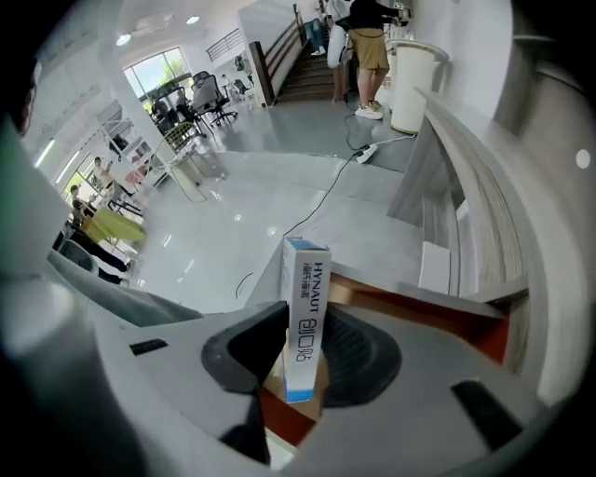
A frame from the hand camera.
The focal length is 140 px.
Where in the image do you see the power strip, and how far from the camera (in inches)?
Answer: (365, 154), 28 inches
